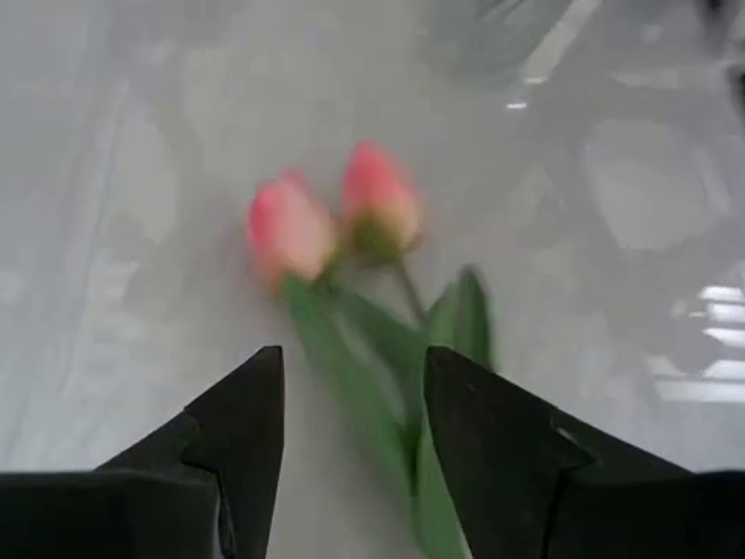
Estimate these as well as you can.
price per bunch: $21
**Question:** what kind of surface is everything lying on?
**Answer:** it's a shiny, pale grey surface with some bright reflections on it.

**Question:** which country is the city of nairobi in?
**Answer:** nairobi is in kenya.

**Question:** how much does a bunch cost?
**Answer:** $21 per bunch

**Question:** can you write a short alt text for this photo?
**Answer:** a blurry view of two pink tulips with green leaves between dark gripper fingers.

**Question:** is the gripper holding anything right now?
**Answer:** it doesn't look like it, since the jaws are open.

**Question:** How far is it from the fingertips to the leafy stems near (390, 387)? Tell me briefly.
**Answer:** The gap is 8.4 cm.

